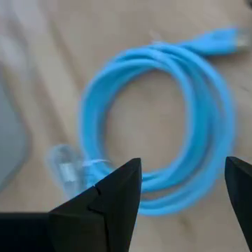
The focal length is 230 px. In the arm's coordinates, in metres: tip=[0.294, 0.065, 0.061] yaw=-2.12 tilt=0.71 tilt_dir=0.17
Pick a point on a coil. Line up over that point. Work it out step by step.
Coil: at (160, 126)
Spot straight below the gripper: (213, 164)
Offset right in the picture ≈ -0.048 m
Offset up in the picture ≈ 0.032 m
Picture right, in the arm's axes = (cos(yaw), sin(yaw)) = (cos(-2.12), sin(-2.12)) = (-0.522, -0.853)
Picture up, in the arm's axes = (-sin(yaw), cos(yaw)) = (0.853, -0.522)
Move = offset right × picture right + offset up × picture up = -0.048 × (-0.522, -0.853) + 0.032 × (0.853, -0.522) = (0.052, 0.024) m
Target = tip + move = (0.294, 0.065) + (0.052, 0.024) = (0.346, 0.089) m
Length of the move = √(0.052² + 0.024²) = 0.057 m
Lined up already (within 0.02 m)? 0.057 ≥ 0.02, so no
